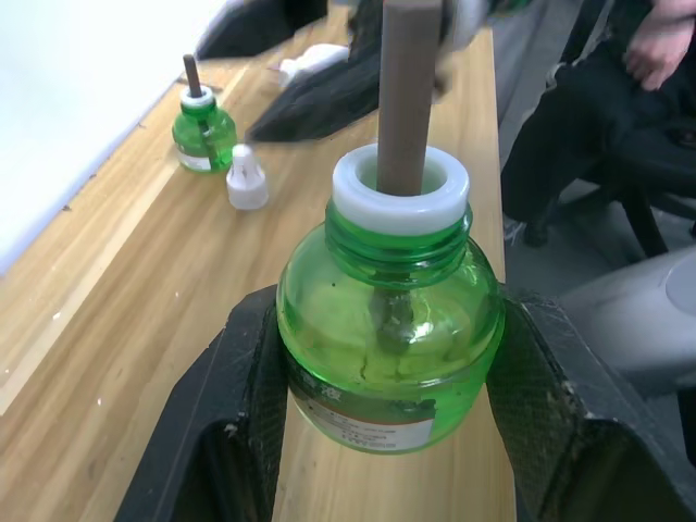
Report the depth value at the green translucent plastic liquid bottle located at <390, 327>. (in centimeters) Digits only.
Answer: 6.8
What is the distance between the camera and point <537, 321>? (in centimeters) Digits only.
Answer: 7.1
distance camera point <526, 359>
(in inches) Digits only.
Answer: 2.7
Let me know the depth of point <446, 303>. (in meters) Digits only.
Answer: 0.070
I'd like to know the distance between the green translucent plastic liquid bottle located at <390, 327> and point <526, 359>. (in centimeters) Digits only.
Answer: 2.3
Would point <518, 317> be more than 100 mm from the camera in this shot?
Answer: No.
